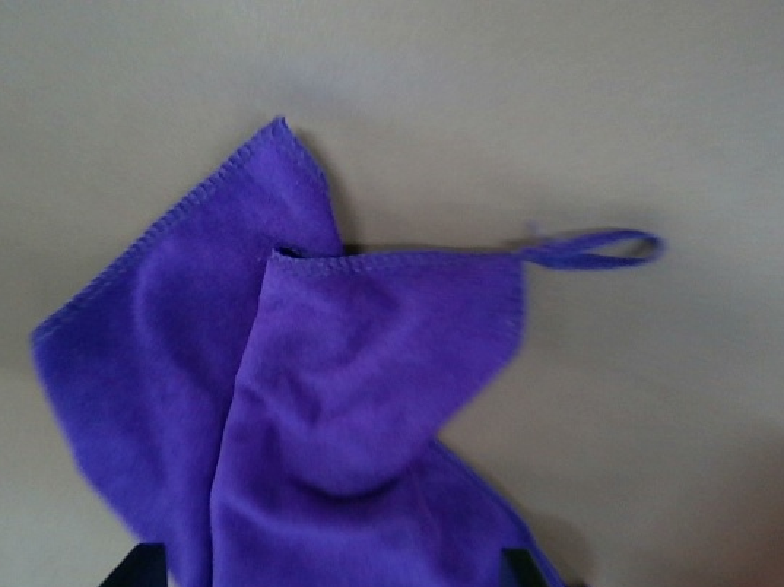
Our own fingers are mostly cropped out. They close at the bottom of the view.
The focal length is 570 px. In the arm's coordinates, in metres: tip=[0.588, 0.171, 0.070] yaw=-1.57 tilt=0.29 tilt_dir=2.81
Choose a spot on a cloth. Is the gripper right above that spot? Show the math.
Cloth: pixel (327, 438)
Going straight down, the gripper lands at: (361, 445)
Gap right in the image ≈ -0.013 m
Gap up in the image ≈ 0.003 m
Image right, in the arm's axes = (cos(yaw), sin(yaw)) = (cos(-1.57), sin(-1.57)) = (0.001, -1.000)
Image up, in the arm's axes = (-sin(yaw), cos(yaw)) = (1.000, 0.001)
Move = gap right * image right + gap up * image up = -0.013 * (0.001, -1.000) + 0.003 * (1.000, 0.001) = (0.003, 0.013) m
Goal = tip + move = (0.588, 0.171) + (0.003, 0.013) = (0.591, 0.184) m
Distance to move = sqrt(0.003^2 + 0.013^2) = 0.013 m
Lined up (within 0.02 m)? 0.013 < 0.02, so yes
